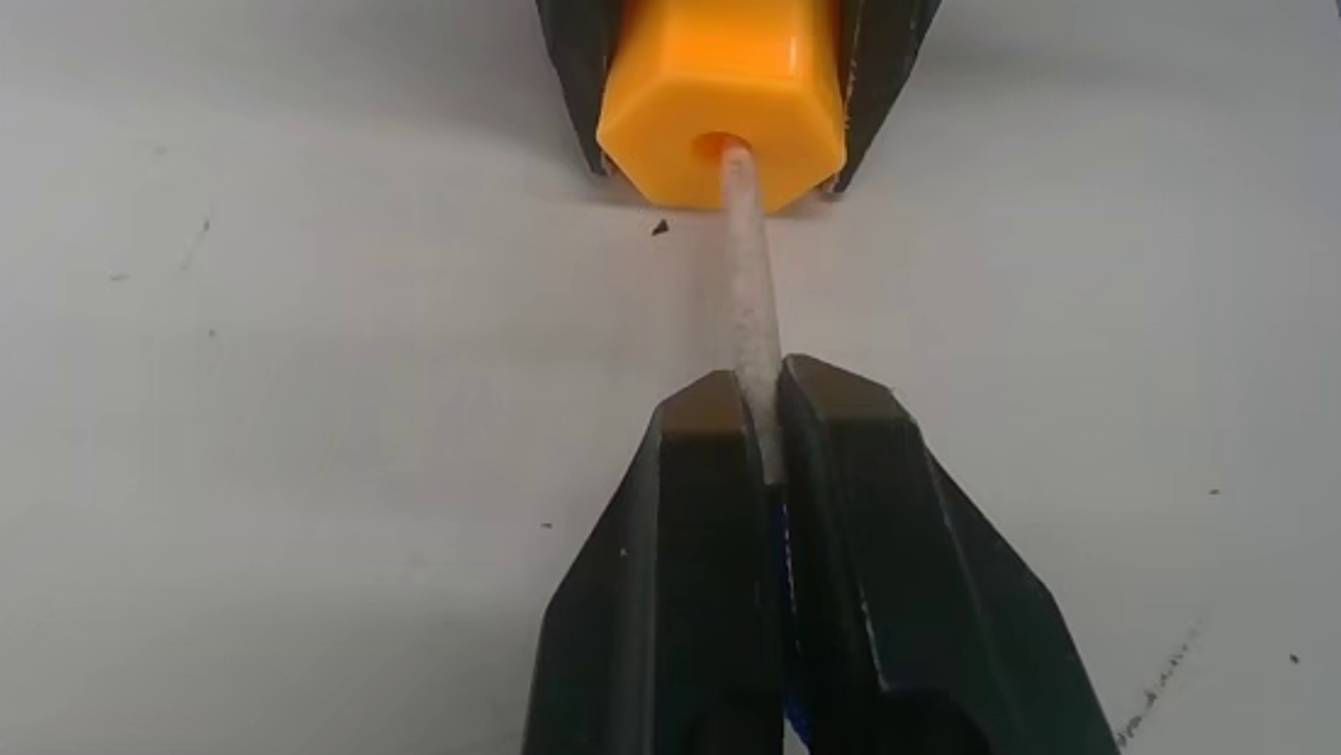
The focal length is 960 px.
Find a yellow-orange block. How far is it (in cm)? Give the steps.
Location: (728, 35)
Edge pixels: (616, 54), (835, 61)
Size in pixels = √((835 − 616)² + (61 − 54)²) = 219 px
Actual size ≈ 2.7 cm
Distance from the camera = focal length × actual size ÷ size in pixels = 960 × 2.7 ÷ 219 = 11.8 cm
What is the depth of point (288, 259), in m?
0.126
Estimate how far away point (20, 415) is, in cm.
11.6
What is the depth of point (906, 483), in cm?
7.2
